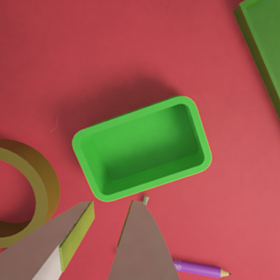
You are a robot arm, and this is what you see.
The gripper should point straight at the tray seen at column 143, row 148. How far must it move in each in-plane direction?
5mm to the right and 7mm up.
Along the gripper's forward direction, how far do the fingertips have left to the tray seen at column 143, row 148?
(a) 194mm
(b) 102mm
b
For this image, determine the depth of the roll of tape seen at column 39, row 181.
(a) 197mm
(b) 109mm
a
